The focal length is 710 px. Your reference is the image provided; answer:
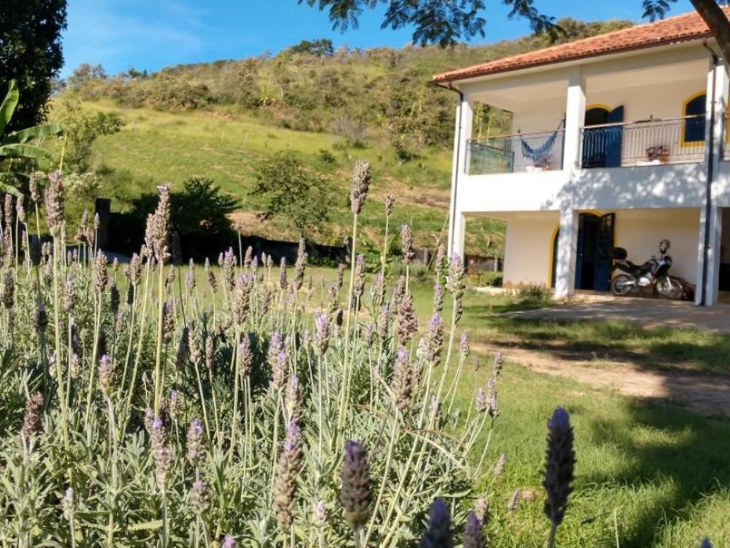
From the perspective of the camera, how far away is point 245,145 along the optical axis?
138ft

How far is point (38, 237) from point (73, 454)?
135 cm

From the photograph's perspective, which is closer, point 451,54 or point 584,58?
point 584,58

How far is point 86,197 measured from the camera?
2312 cm

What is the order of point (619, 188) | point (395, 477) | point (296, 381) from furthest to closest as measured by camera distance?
point (619, 188)
point (395, 477)
point (296, 381)

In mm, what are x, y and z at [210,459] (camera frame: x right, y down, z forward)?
(-465, 557, 2162)

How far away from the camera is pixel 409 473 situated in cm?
241

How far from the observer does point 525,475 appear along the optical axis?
4120mm

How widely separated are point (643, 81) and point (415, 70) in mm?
44691

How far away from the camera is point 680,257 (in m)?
18.9

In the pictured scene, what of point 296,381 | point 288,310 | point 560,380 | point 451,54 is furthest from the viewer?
point 451,54

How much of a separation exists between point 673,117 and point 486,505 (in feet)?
63.4

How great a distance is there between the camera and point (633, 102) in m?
20.2

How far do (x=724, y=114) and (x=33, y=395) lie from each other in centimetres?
1724

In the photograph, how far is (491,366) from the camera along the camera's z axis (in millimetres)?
7742

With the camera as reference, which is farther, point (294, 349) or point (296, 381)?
point (294, 349)

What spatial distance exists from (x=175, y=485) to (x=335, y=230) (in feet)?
80.1

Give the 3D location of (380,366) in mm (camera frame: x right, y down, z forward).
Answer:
(67, 402, 3151)

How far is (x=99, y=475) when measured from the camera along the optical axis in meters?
2.05

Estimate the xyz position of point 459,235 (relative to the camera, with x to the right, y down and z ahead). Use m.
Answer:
(2.76, -1.14, 20.88)

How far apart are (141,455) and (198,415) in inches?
27.8

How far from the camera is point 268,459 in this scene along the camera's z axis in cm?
242

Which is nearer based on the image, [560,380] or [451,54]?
[560,380]
